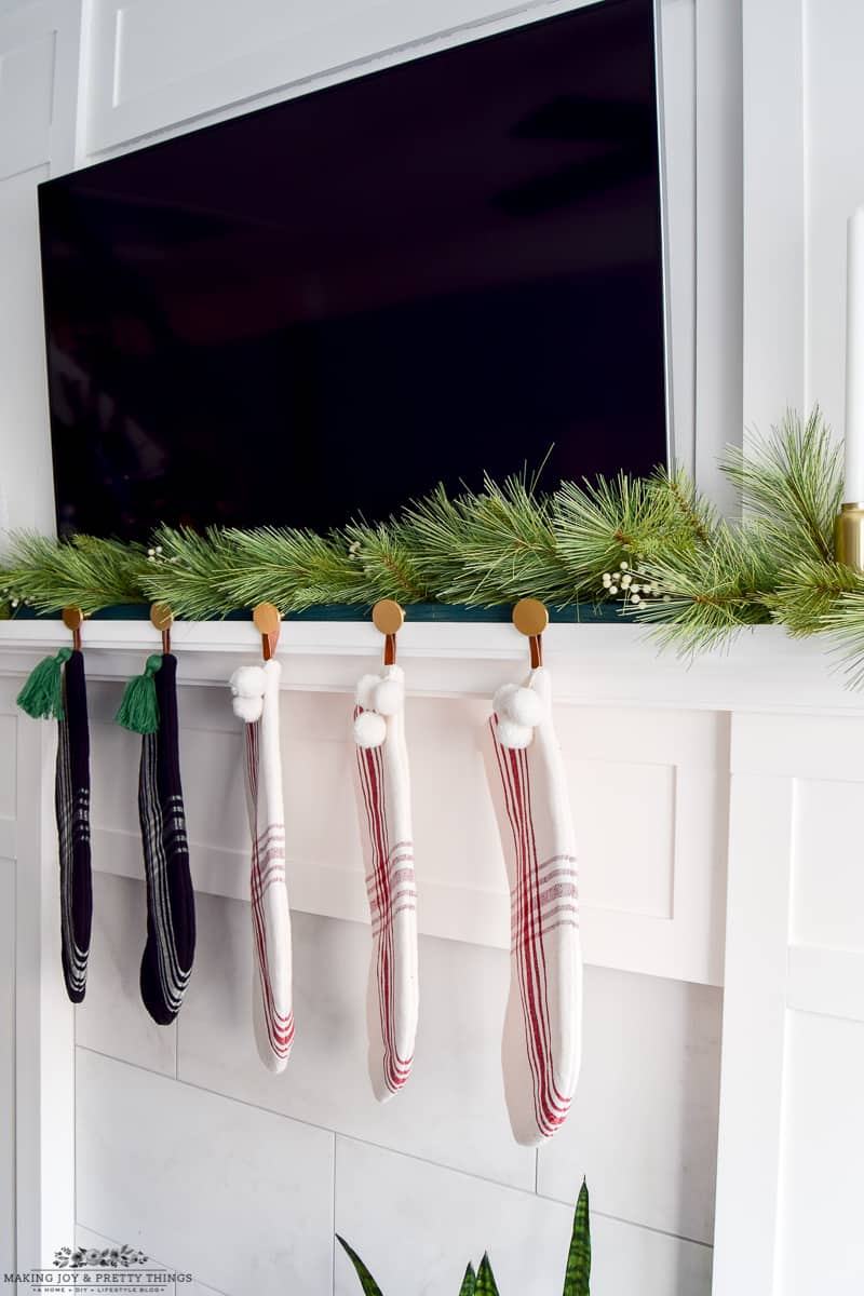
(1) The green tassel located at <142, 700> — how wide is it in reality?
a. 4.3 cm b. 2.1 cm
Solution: a
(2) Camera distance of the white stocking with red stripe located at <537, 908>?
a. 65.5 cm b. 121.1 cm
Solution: b
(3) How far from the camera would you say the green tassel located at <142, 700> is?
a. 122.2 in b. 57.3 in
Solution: b
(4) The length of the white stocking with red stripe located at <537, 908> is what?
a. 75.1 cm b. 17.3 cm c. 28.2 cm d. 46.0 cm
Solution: d
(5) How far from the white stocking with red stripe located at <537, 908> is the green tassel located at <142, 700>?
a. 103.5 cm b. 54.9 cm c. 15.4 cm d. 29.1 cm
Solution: b
